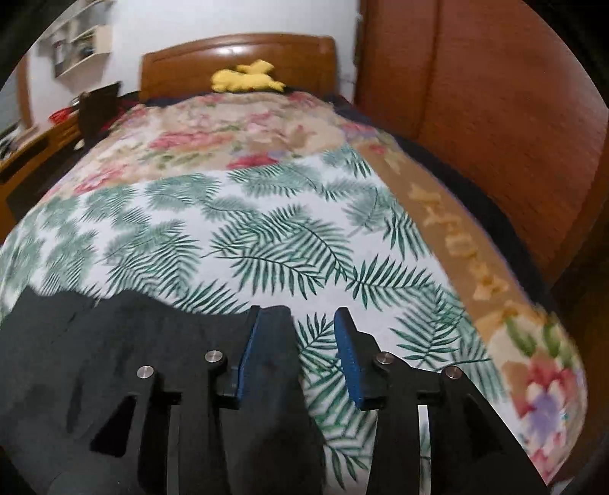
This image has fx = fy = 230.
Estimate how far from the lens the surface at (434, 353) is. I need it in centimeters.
The depth is 19.7 centimeters.
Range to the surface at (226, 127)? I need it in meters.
That's 0.819 meters.
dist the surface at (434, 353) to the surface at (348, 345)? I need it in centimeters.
I get 17.6 centimeters.
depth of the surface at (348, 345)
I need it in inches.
I'd say 3.5 inches.
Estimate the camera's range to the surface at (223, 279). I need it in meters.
Roughly 0.287 meters from the viewpoint.
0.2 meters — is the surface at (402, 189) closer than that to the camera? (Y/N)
N
